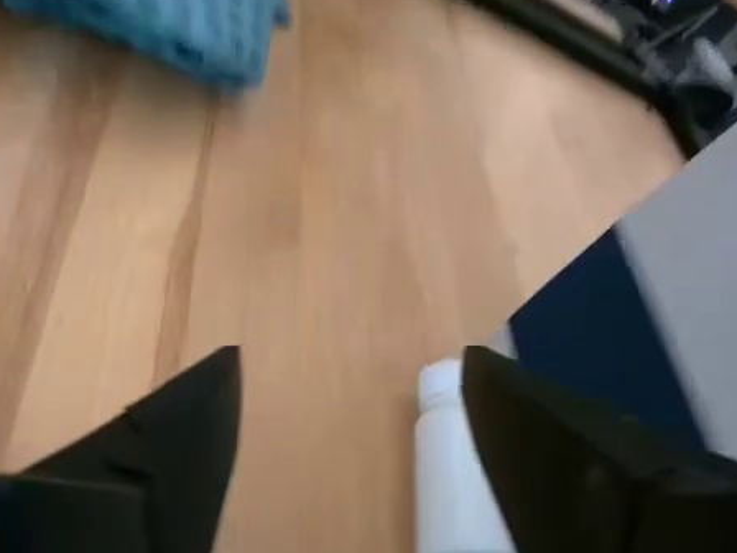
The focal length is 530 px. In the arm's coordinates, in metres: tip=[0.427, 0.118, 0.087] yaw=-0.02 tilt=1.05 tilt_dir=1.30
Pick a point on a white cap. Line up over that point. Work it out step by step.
White cap: at (440, 374)
Going straight down, the gripper lands at: (220, 480)
Offset right in the picture ≈ 0.087 m
Offset up in the picture ≈ 0.050 m
Picture right, in the arm's axes = (cos(yaw), sin(yaw)) = (cos(-0.02), sin(-0.02)) = (1.000, -0.020)
Picture up, in the arm's axes = (-sin(yaw), cos(yaw)) = (0.020, 1.000)
Move = offset right × picture right + offset up × picture up = 0.087 × (1.000, -0.020) + 0.050 × (0.020, 1.000) = (0.088, 0.048) m
Goal = tip + move = (0.427, 0.118) + (0.088, 0.048) = (0.515, 0.166) m
Length of the move = √(0.088² + 0.048²) = 0.100 m
Lined up before the move (within 0.02 m)? 0.100 ≥ 0.02, so no
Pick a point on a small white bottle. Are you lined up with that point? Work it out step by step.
Small white bottle: at (463, 530)
Going straight down, the gripper lands at: (220, 480)
Offset right in the picture ≈ 0.078 m
Offset up in the picture ≈ -0.012 m
Picture right, in the arm's axes = (cos(yaw), sin(yaw)) = (cos(-0.02), sin(-0.02)) = (1.000, -0.020)
Picture up, in the arm's axes = (-sin(yaw), cos(yaw)) = (0.020, 1.000)
Move = offset right × picture right + offset up × picture up = 0.078 × (1.000, -0.020) + (-0.012) × (0.020, 1.000) = (0.078, -0.014) m
Goal = tip + move = (0.427, 0.118) + (0.078, -0.014) = (0.505, 0.104) m
Length of the move = √(0.078² + (-0.014)²) = 0.079 m
Lined up (within 0.02 m)? 0.079 ≥ 0.02, so no
